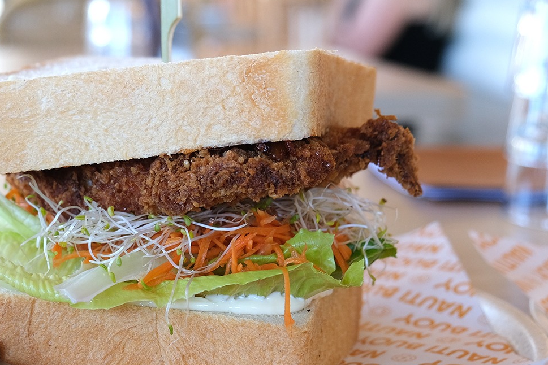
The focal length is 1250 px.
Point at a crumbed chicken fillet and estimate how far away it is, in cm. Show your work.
Location: (232, 172)
Opposite edges: (20, 191), (411, 152)
Span in pixels = sqrt((411 - 20)**2 + (191 - 152)**2) = 393 px
Physical span ~ 12.6 cm
Distance from the camera = focal length * physical span / span in pixels = 1250 * 12.6 / 393 = 40.1 cm
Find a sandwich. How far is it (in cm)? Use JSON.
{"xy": [173, 220], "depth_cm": 41.3}
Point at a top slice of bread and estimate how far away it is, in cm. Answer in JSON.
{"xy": [144, 108], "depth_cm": 39.3}
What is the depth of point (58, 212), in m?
0.424
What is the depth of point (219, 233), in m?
0.412
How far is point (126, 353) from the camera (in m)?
0.410
